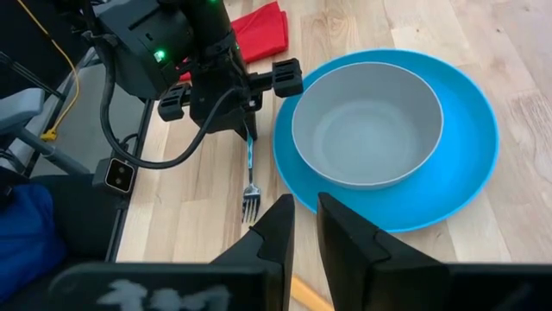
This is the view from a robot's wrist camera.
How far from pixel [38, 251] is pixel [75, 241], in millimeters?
About 74 millimeters, straight-line.
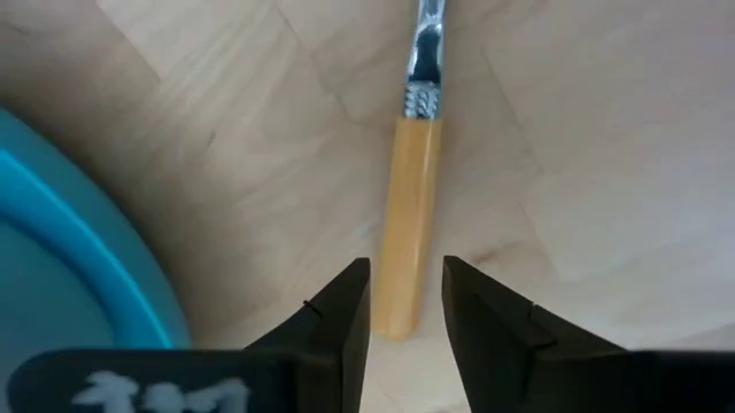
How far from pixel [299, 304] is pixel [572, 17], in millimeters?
About 143 millimeters, straight-line.
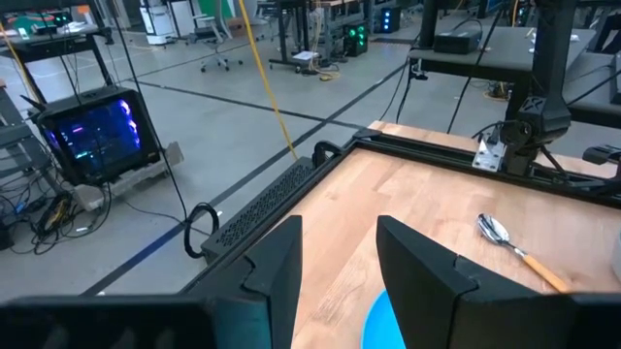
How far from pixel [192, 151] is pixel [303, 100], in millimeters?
About 1399 millimeters, straight-line.
